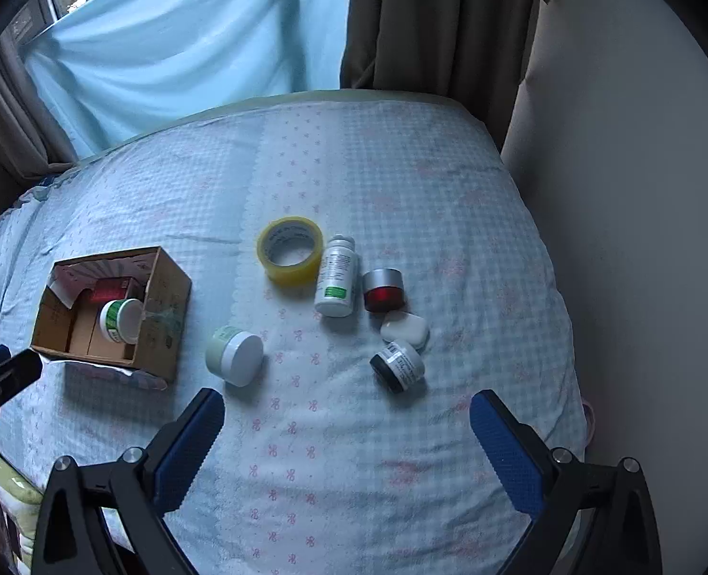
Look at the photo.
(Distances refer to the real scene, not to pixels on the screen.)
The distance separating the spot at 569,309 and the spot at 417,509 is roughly 50.8 cm.
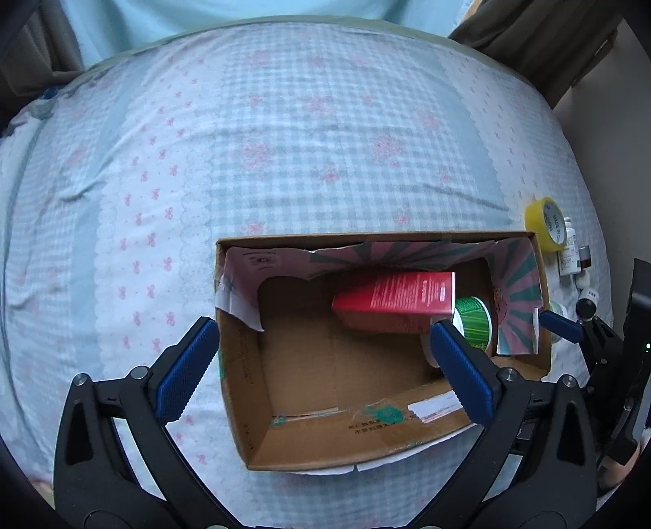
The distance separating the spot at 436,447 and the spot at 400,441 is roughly 15.2 cm.
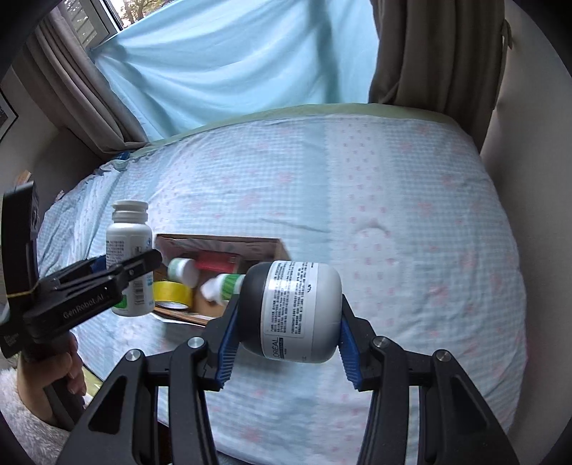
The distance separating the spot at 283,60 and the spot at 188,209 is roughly 69.6 cm.
